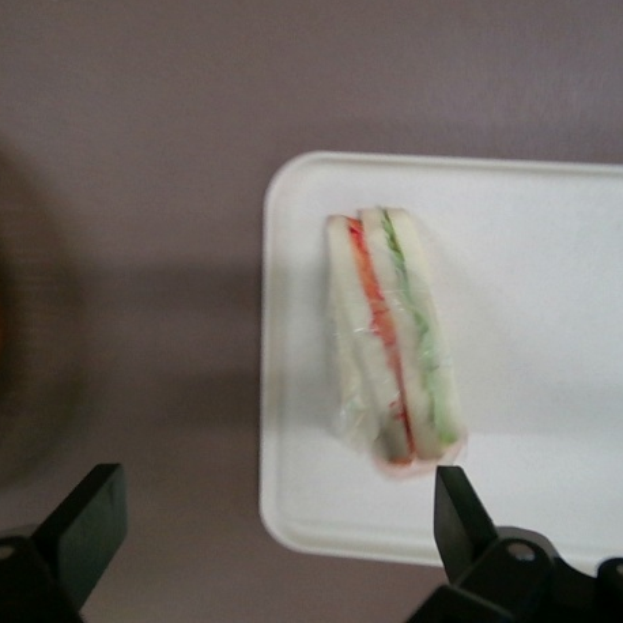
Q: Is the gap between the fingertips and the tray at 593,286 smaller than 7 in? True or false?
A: false
